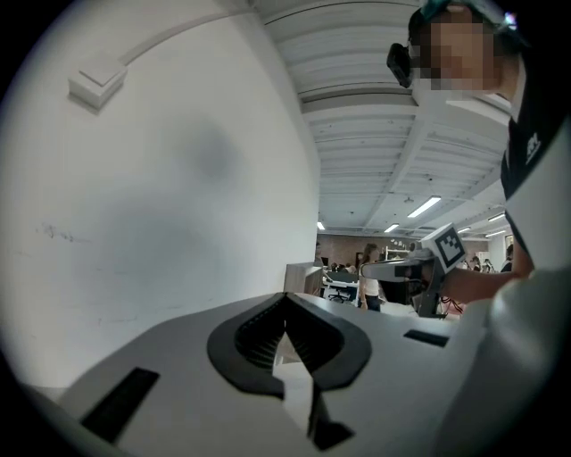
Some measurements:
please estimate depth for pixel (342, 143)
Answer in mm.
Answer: About 1597mm
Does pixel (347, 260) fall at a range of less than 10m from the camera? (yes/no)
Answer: Yes
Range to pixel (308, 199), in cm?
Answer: About 133.6cm
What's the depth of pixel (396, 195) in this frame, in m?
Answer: About 2.243m
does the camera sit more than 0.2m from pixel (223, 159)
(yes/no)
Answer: Yes
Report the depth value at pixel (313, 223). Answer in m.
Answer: About 1.633m
